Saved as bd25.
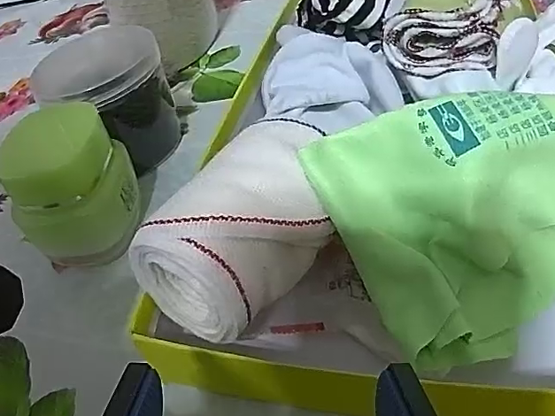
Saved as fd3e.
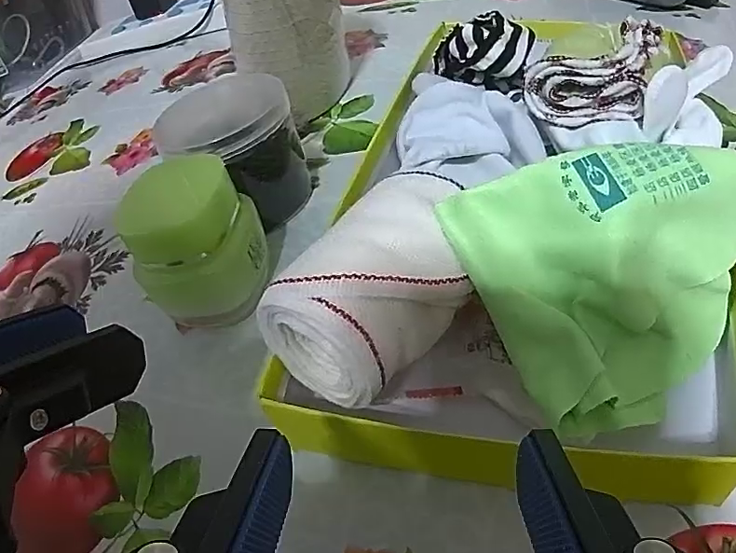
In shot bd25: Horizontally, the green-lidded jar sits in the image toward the left.
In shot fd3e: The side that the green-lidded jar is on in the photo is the left.
